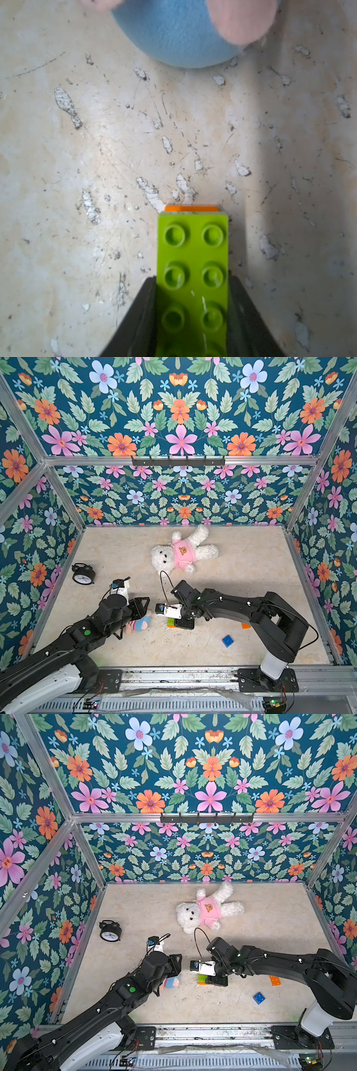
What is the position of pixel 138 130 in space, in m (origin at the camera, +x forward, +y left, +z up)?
(0.116, 0.023, 0.026)

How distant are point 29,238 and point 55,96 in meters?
0.078

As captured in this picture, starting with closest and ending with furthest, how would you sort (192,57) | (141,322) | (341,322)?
(141,322) < (192,57) < (341,322)

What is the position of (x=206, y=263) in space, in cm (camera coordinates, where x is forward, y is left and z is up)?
(7.6, -1.1, -3.0)

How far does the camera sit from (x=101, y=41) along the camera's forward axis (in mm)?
116

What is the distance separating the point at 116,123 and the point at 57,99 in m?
0.037

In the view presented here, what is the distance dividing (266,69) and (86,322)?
17.0 cm

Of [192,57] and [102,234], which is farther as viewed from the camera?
[102,234]

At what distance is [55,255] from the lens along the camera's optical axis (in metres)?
0.118

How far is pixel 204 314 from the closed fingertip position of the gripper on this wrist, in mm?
22

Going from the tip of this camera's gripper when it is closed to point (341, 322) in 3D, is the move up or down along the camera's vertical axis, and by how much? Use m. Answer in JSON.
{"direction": "down", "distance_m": 0.029}

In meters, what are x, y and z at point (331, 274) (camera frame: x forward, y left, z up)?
(0.113, -0.088, -0.051)

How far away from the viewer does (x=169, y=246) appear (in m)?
0.078

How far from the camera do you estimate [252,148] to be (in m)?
0.114

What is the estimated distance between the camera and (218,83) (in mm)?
114

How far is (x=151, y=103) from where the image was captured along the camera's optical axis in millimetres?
115

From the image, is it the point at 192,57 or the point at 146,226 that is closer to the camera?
the point at 192,57

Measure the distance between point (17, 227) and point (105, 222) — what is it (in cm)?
5.1

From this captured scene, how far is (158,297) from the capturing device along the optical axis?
0.077 meters

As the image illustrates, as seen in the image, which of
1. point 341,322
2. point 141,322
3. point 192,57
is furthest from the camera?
point 341,322

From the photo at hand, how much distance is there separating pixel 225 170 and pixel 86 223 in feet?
0.278

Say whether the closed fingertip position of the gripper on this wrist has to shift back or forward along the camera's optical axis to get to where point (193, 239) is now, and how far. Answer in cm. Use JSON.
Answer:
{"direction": "back", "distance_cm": 1.9}

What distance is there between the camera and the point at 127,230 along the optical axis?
11.6cm

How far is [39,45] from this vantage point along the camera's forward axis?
0.118 metres

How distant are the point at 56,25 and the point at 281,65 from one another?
0.434 ft

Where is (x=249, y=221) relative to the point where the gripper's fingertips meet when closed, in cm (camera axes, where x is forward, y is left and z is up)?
(1.8, -3.7, 2.6)
